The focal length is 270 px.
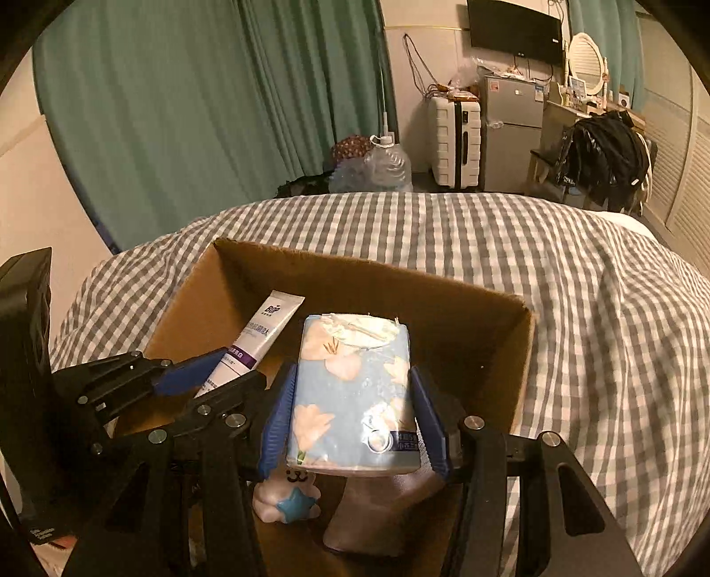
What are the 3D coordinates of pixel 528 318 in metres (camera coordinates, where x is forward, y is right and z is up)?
(0.112, 0.083, -0.010)

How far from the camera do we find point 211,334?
0.658 feet

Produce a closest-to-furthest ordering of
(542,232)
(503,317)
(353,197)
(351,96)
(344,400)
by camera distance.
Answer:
(344,400)
(503,317)
(542,232)
(353,197)
(351,96)

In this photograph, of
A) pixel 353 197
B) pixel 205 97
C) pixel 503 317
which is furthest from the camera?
pixel 205 97

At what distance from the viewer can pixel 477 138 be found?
4.181 ft

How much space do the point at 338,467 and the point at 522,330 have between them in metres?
0.104

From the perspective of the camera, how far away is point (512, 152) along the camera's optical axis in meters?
1.306

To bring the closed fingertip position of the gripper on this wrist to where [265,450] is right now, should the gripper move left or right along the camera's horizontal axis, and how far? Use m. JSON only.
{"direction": "left", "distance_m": 0.027}

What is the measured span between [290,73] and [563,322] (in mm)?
2110

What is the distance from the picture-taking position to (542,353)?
17.6cm

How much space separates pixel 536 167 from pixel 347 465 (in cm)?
158.8

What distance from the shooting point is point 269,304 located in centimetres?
17.6

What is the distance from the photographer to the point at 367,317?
0.419 feet

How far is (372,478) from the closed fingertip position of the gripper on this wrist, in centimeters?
6.7

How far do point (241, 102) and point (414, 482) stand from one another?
1.893 metres

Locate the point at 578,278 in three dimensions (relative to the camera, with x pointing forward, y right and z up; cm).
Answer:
(20.9, 22.8, 1.9)

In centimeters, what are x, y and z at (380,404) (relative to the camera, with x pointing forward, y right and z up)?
(10.2, 1.0, -4.2)

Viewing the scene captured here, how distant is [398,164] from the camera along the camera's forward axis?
1298 millimetres

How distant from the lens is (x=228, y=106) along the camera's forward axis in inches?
45.34

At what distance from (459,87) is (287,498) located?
1.941 metres

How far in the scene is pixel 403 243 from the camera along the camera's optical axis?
0.290 m

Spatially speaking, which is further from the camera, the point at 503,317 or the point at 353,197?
the point at 353,197

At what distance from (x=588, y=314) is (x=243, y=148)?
68.15 inches

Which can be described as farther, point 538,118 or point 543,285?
point 538,118

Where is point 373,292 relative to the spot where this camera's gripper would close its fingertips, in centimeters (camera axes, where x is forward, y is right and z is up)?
(3.5, 1.0, 3.9)

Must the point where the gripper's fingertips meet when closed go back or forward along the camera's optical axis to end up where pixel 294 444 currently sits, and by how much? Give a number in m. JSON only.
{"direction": "back", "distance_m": 0.040}

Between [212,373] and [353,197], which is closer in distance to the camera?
[212,373]
